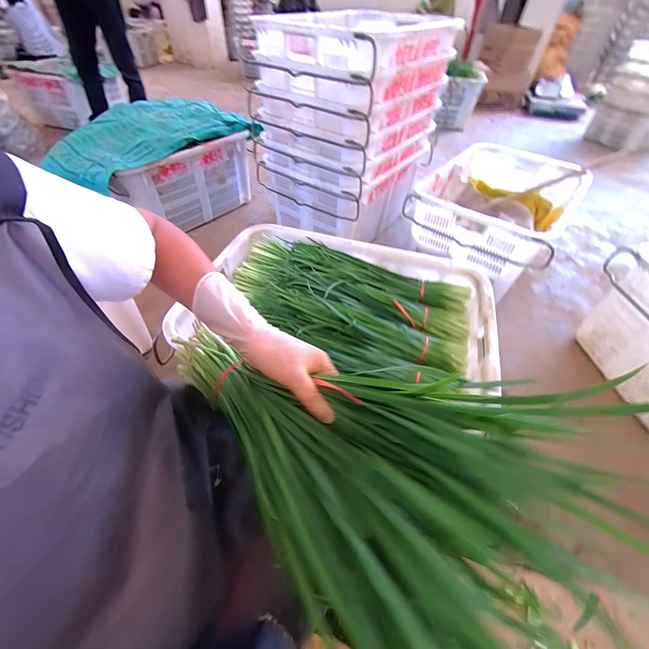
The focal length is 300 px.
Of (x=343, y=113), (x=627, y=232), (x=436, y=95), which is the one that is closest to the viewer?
(x=343, y=113)

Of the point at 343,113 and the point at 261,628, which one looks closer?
the point at 261,628

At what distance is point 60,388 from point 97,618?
0.593 feet

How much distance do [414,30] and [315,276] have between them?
0.74 m

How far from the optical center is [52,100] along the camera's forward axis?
1.62 meters

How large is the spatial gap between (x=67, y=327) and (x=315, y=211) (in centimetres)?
102.3

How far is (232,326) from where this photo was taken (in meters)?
0.33

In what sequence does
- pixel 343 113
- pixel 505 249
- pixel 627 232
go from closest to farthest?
1. pixel 343 113
2. pixel 505 249
3. pixel 627 232

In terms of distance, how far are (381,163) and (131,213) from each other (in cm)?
89.0

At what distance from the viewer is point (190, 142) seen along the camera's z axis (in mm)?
1109

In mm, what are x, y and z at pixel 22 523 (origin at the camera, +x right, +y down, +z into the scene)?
(-185, 122, 183)

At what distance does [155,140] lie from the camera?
1086 mm

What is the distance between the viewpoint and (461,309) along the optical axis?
757 mm

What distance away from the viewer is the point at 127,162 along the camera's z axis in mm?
1027

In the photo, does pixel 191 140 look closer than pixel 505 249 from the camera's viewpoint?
No

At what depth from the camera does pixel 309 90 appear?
0.84 m

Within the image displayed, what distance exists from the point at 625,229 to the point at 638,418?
1097 mm

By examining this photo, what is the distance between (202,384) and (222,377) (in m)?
0.04

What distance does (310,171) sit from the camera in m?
1.02

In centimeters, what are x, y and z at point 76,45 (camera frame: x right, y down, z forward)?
(-119.8, -135.1, 142.6)

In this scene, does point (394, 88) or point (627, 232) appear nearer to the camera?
point (394, 88)

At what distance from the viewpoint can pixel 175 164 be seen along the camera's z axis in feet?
3.62

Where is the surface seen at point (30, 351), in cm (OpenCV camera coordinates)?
(-20.0, 1.8, 20.3)
